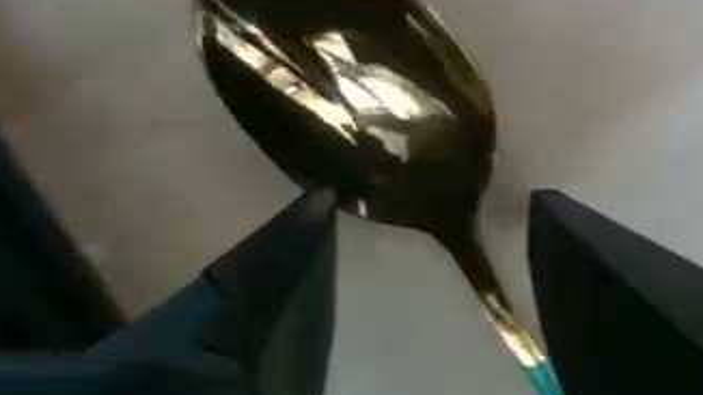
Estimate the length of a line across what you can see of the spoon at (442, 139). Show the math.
Actual size ≈ 2.7 cm
Edge pixels: (370, 217), (489, 89)
Size in the image = √((489 - 370)² + (217 - 89)²) = 175 px
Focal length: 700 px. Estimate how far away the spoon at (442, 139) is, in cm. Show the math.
Depth = focal length · actual size / size in the image = 700 · 2.7 / 175 = 10.8 cm
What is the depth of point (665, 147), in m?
0.109
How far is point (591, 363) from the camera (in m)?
0.079
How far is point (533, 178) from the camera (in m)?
0.110
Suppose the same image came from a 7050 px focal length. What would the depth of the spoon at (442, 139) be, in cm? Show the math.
Depth = focal length · actual size / size in the image = 7050 · 2.7 / 175 = 108.8 cm
